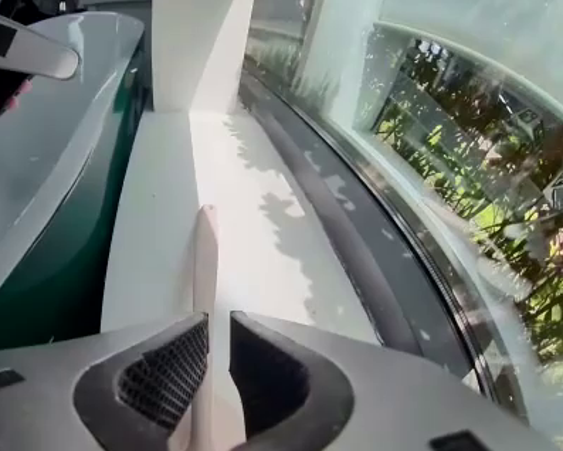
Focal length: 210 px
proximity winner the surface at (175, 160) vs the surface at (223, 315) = the surface at (223, 315)
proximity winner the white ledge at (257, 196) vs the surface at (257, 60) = the white ledge at (257, 196)
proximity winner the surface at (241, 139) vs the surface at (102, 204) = the surface at (102, 204)
